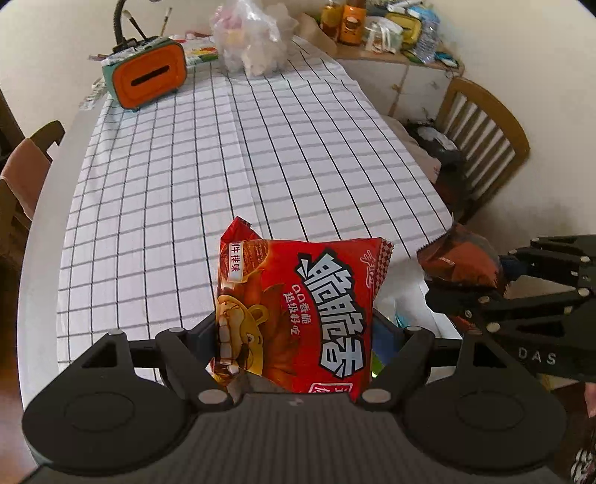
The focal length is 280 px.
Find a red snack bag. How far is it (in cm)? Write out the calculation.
Location: (294, 305)
Edges: (216, 298), (371, 320)
Size in the image = √((371 − 216)² + (320 − 298)²) = 157 px
Real size ≈ 7.5 cm
Distance = focal length × real size / size in the image = 280 × 7.5 / 157 = 13.4 cm
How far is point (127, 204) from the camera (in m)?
0.405
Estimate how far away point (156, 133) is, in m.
0.500
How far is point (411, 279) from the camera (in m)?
0.371
